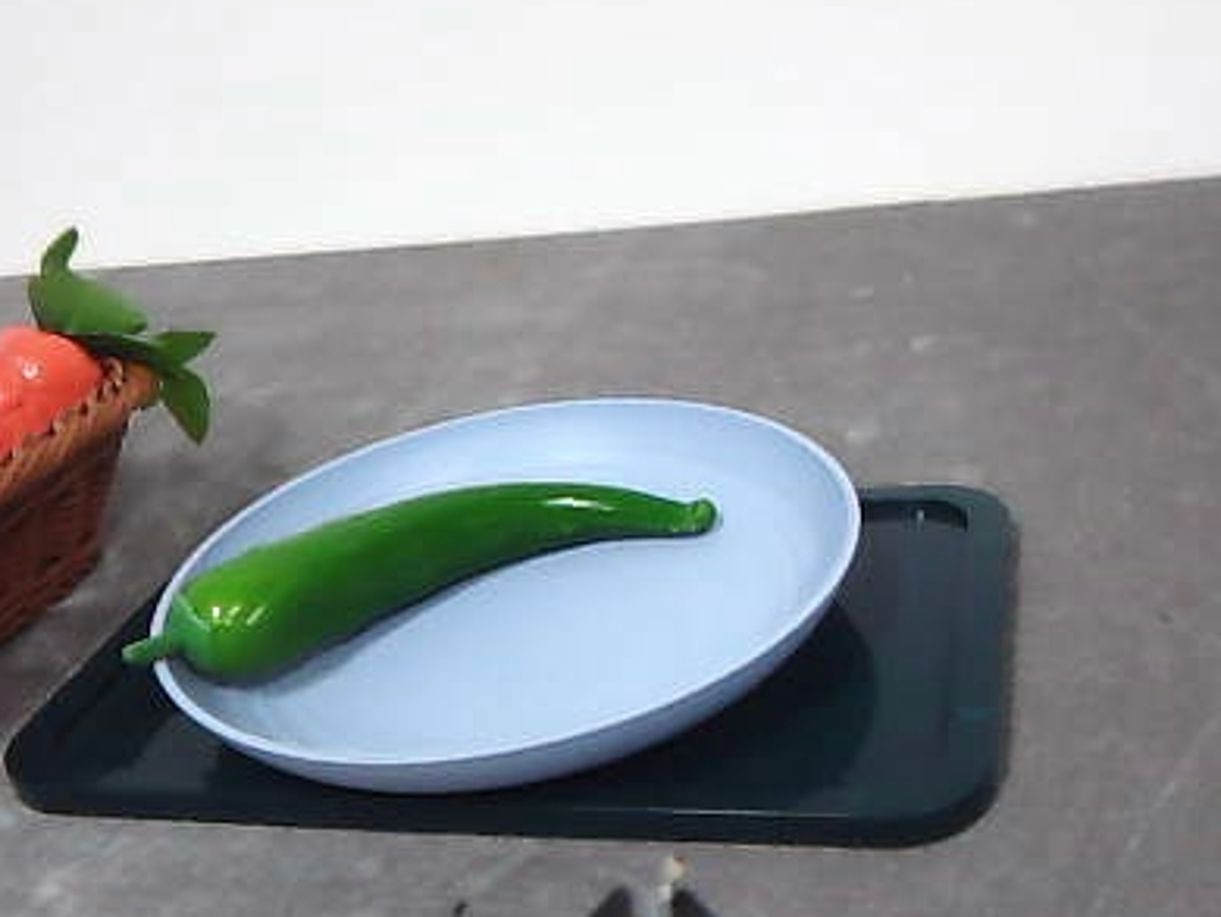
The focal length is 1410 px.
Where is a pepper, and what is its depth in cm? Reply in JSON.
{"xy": [305, 593], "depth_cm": 39.0}
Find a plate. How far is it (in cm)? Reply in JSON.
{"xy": [555, 665], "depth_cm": 39.0}
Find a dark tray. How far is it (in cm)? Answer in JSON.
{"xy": [868, 743], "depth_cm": 34.2}
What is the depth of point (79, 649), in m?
0.449
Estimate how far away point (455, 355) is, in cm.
62.5
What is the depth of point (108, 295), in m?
0.495
